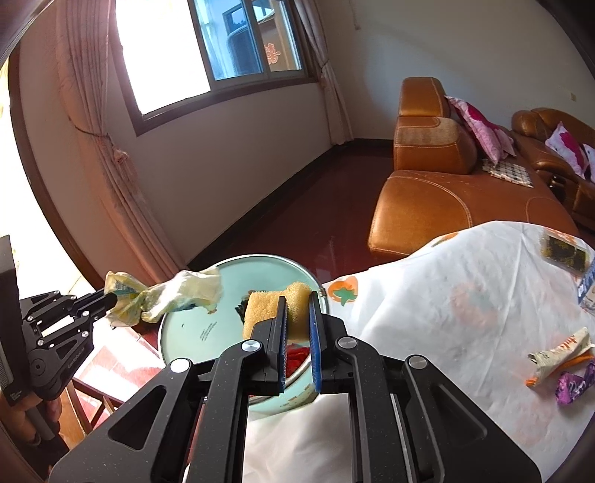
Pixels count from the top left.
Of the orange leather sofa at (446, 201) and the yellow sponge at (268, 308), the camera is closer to the yellow sponge.
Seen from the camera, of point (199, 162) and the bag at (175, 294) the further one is point (199, 162).
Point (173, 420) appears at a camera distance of 1.7 inches.
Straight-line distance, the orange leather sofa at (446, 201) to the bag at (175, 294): 34.0 inches.
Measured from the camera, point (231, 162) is 52.4 inches away.
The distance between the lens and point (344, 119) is 85.9 inches.
